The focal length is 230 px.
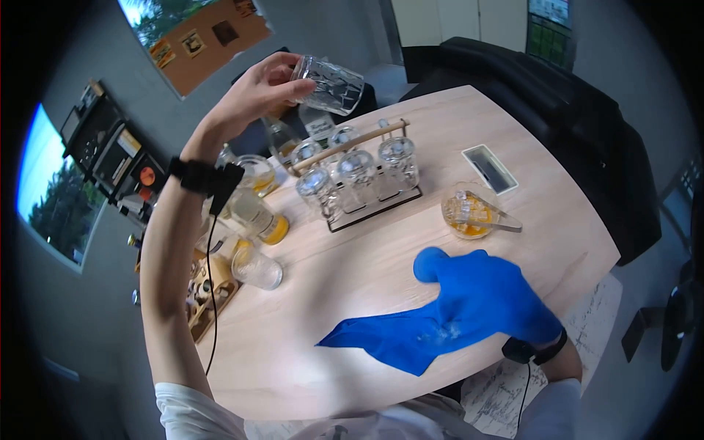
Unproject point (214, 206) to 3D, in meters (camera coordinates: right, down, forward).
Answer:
(-0.194, -0.033, 0.246)

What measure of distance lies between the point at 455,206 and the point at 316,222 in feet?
1.05

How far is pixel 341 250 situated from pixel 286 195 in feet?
0.94

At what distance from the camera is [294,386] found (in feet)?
1.22

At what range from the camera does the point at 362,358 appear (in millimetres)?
371

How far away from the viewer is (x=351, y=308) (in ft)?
1.43

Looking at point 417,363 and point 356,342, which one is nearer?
point 417,363

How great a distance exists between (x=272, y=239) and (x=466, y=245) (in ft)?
1.47

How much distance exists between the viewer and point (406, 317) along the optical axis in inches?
14.96

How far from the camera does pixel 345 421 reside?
0.32m

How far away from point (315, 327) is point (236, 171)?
335mm

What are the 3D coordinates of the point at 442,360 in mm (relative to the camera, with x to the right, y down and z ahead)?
(141, 233, 343)

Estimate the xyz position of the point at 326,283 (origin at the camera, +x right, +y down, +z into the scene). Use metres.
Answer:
(-0.082, 0.111, 0.468)

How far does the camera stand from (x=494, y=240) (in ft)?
1.35

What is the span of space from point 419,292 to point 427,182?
271mm

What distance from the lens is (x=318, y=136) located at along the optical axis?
534mm

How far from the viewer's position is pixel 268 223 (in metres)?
0.50

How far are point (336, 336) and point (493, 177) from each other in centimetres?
51.3

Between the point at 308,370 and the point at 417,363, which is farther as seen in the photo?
the point at 308,370

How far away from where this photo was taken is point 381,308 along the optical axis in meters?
0.42
